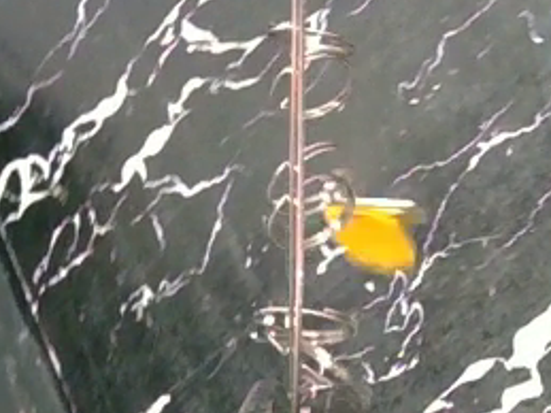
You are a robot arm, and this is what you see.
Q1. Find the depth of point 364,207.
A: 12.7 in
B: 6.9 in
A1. A

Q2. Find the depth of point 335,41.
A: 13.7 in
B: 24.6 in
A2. A

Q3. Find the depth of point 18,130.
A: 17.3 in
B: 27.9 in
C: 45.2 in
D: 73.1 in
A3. A

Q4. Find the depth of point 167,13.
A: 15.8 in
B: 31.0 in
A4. A

